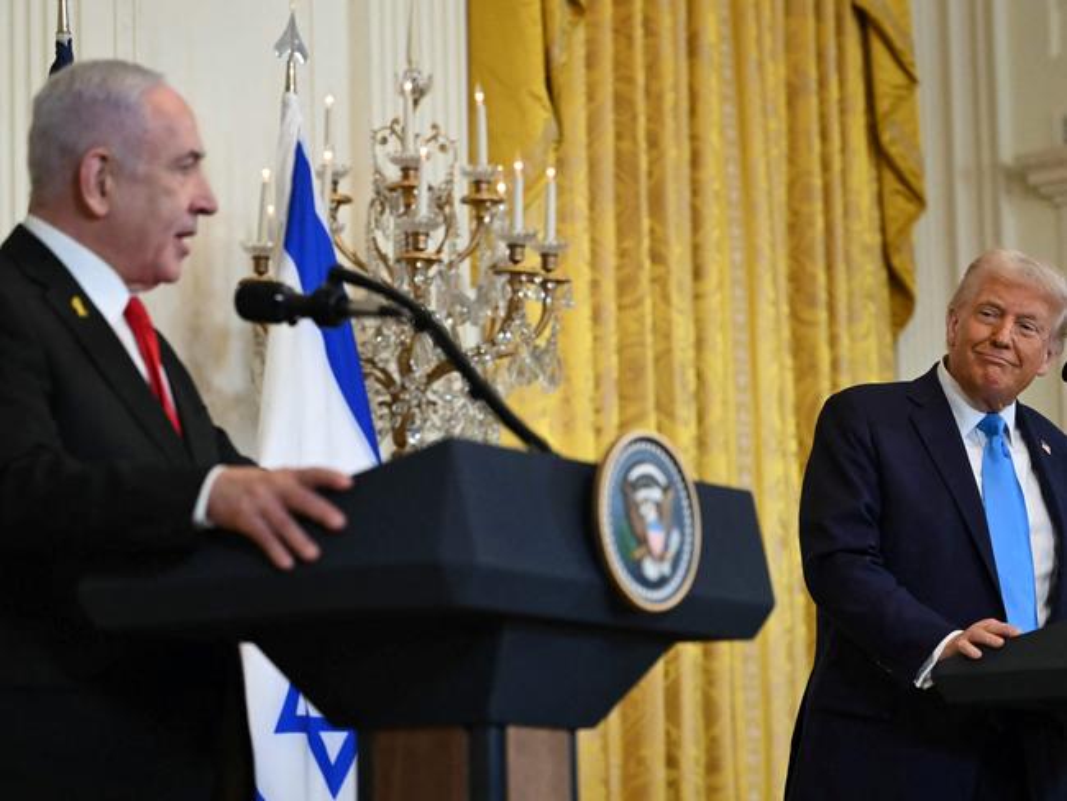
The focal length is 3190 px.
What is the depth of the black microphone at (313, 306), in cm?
382.6
